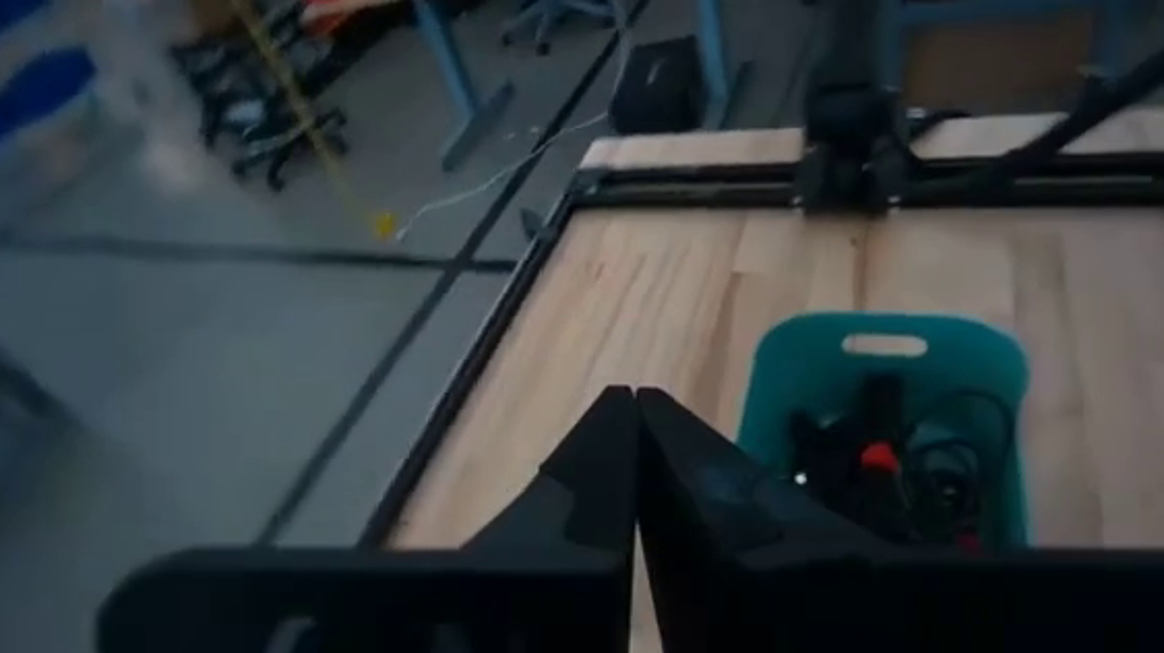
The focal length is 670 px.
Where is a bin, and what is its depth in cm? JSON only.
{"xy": [782, 377], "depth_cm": 56.2}
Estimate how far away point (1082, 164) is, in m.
0.738
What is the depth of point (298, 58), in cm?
436.1
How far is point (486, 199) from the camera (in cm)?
282.7
